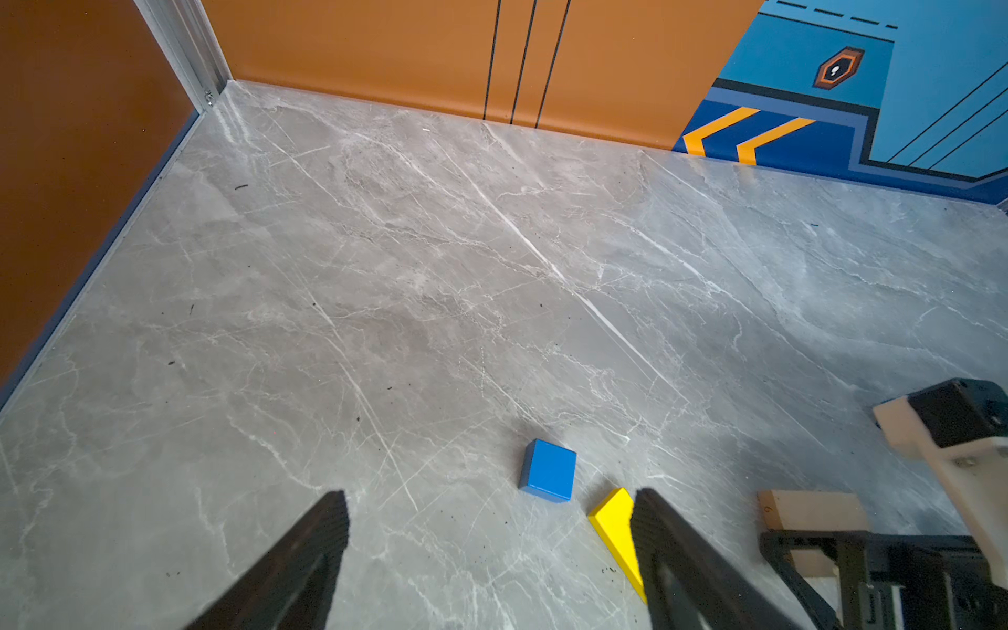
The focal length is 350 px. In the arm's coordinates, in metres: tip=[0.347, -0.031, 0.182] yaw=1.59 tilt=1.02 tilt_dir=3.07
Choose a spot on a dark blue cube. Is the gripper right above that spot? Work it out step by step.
Dark blue cube: pixel (548, 470)
Spot straight below the gripper: (449, 530)
Error right in the picture: about 0.063 m
Error up in the picture: about 0.031 m
Picture right, in the arm's axes = (cos(yaw), sin(yaw)) = (cos(1.59), sin(1.59)) = (-0.019, 1.000)
Picture up, in the arm's axes = (-sin(yaw), cos(yaw)) = (-1.000, -0.019)
Move = error right * picture right + error up * picture up = 0.063 * (-0.019, 1.000) + 0.031 * (-1.000, -0.019) = (-0.032, 0.062) m
Target = tip + move = (0.347, -0.031) + (-0.032, 0.062) = (0.315, 0.031) m
Length of the move = sqrt((-0.032)^2 + 0.062^2) = 0.070 m
Lined up (within 0.02 m)? 0.070 >= 0.02, so no
